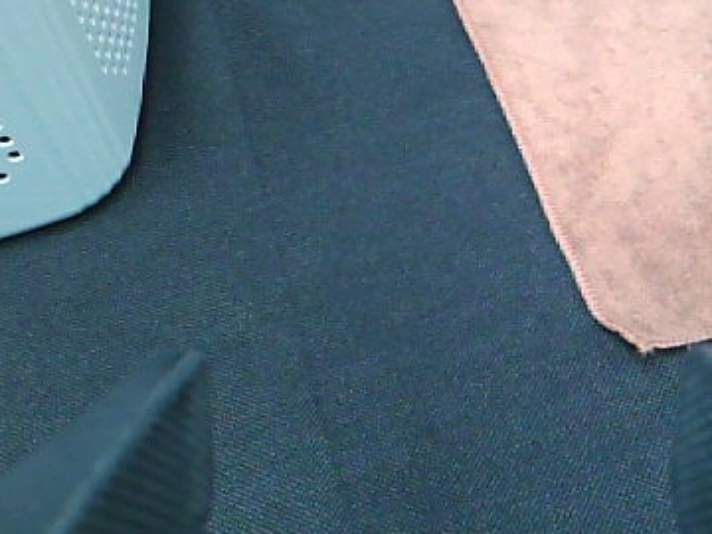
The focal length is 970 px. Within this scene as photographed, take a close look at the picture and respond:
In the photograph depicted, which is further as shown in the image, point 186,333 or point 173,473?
point 186,333

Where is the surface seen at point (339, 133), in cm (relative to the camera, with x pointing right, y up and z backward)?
(-0.8, 6.5, -47.3)

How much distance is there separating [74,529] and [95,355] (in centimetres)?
35.3

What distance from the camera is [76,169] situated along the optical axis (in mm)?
445

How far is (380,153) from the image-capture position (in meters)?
0.463

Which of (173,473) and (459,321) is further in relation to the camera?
(459,321)

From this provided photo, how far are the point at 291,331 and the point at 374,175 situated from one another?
0.087 m

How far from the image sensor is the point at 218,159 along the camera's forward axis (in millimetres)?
477

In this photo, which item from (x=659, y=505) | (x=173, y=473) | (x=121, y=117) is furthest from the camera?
(x=121, y=117)

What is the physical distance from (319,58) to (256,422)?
20.2 cm

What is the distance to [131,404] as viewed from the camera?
104mm

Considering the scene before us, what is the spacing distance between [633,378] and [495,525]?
7.8cm

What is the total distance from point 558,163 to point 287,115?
0.451ft

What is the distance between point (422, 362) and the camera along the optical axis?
0.397 meters

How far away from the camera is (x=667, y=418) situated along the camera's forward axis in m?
0.366

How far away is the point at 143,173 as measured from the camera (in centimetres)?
48.0

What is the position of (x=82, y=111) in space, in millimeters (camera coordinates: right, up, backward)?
(-117, 67, -426)

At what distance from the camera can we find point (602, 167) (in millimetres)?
437

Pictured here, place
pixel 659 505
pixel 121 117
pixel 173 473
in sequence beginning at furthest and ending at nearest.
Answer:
pixel 121 117 > pixel 659 505 > pixel 173 473

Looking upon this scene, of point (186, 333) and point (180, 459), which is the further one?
point (186, 333)

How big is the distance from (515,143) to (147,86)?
196 mm

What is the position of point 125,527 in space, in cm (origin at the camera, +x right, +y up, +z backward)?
(-2.1, -2.4, -9.7)

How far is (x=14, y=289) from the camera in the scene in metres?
0.454
